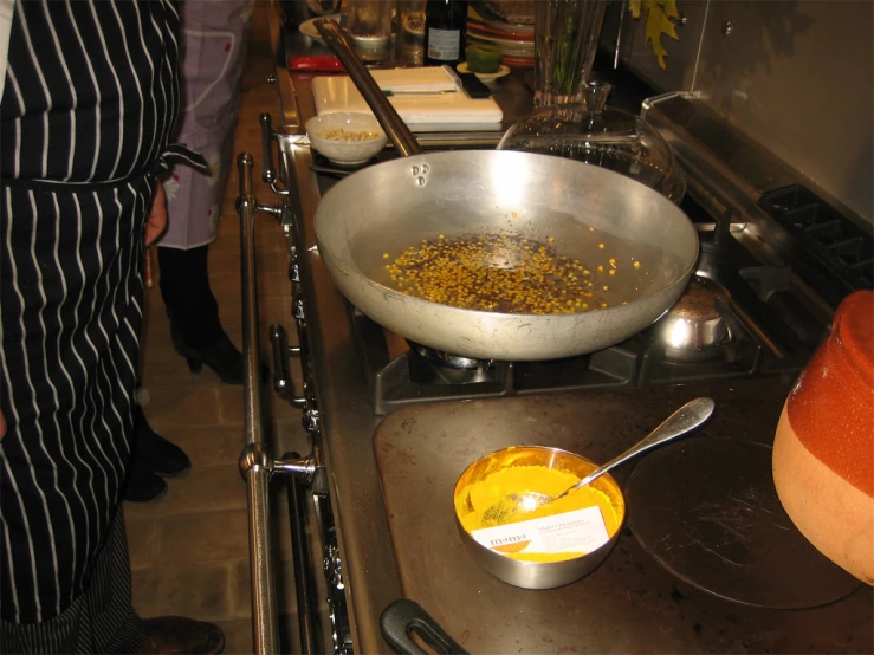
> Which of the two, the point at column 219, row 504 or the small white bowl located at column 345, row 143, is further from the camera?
the point at column 219, row 504
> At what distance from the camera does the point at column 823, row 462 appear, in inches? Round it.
about 33 in
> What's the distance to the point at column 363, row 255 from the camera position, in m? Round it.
about 1.16 m
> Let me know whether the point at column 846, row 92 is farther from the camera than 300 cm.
no
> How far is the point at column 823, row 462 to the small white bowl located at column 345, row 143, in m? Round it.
about 0.77 m
